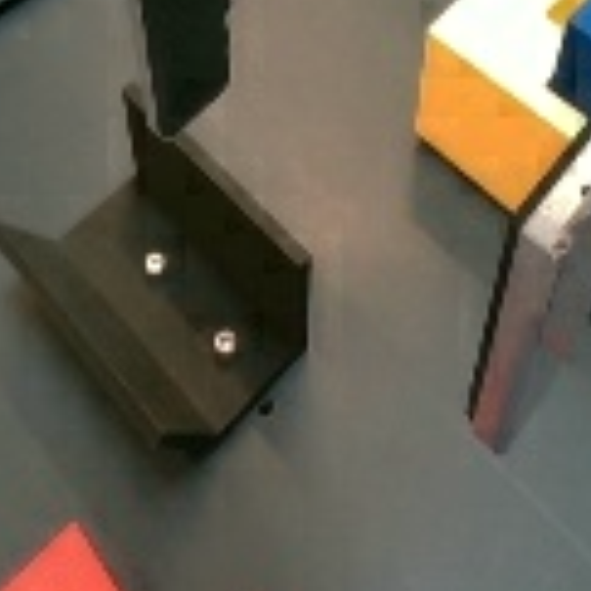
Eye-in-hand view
<question>Which is the more distant of the spot at column 212, row 85 and the spot at column 544, row 105?</question>
<answer>The spot at column 544, row 105</answer>
<question>Can you tell me whether the spot at column 168, row 588 or the black fixture near column 158, row 295 is closer to the camera?</question>
<answer>The spot at column 168, row 588</answer>
<question>what depth is the spot at column 271, row 271 at</question>
<answer>33.9cm</answer>
